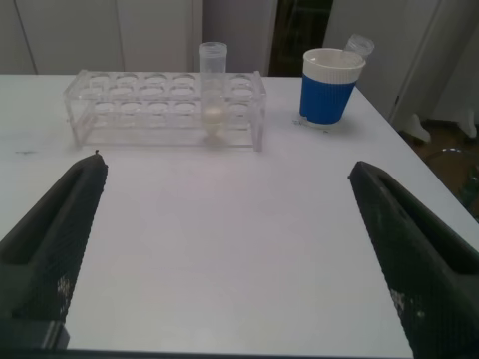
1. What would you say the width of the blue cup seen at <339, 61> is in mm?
61
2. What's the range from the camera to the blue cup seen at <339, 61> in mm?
424
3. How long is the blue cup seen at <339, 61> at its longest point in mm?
104
